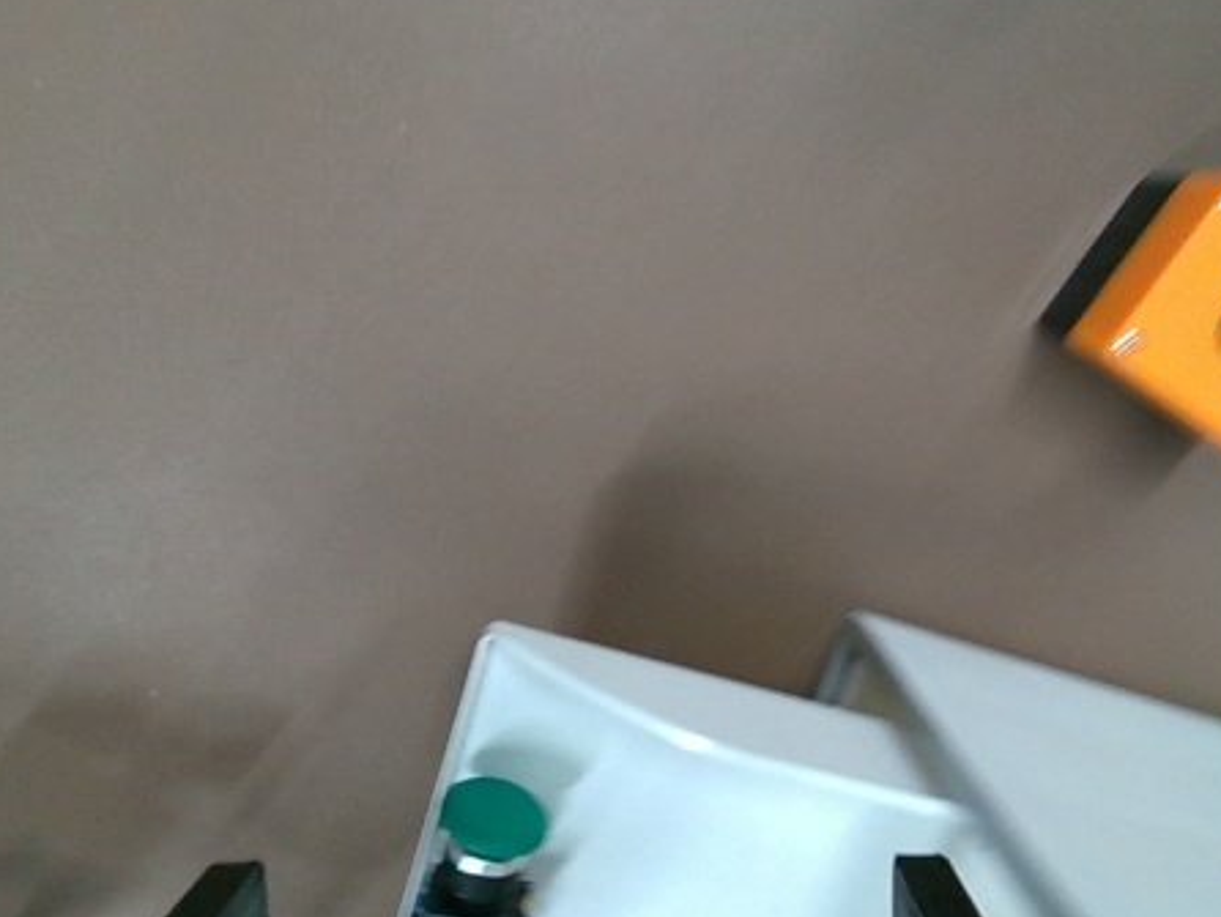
### Compare the true physical dimensions of the green button near (494, 817) and the orange box near (1211, 296). Which is smaller? Answer in JSON.
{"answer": "green button"}

### So in this shot, is the green button near (494, 817) right or left of the orange box near (1211, 296)? Answer in JSON.
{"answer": "left"}

### With the orange box near (1211, 296) as the fixed target, is the green button near (494, 817) moved down or up in the image? Answer in JSON.
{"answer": "up"}

